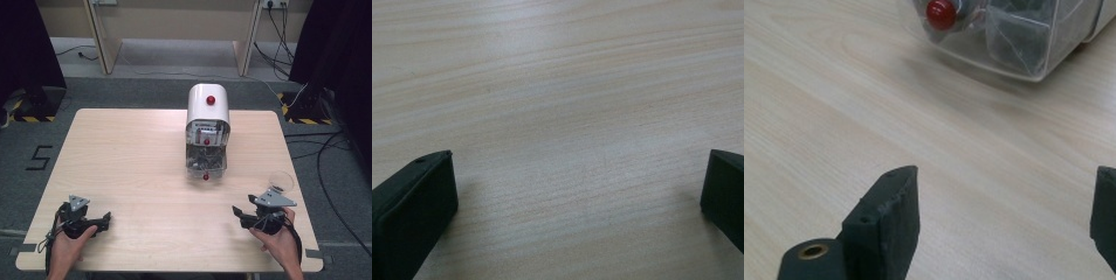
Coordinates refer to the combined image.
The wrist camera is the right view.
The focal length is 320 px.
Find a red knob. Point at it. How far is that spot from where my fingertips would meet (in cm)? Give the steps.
Where the fingertips would meet: pixel (1001, 184), depth ~ 11.2 cm
Red knob: pixel (939, 12), depth ~ 17.3 cm
Forward = object depth - fingertip depth = 17.3 - 11.2 = 6.1 cm
Right of the fingertips ~ -2.9 cm
Down from the fingertips ~ -9.0 cm
Distance = sqrt(forward**2 + right**2 + down**2) = sqrt(6.1**2 + (-2.9)**2 + (-9.0)**2) = 11.3 cm
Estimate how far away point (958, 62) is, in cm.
24.6
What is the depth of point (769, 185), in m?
0.177
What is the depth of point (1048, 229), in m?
0.158
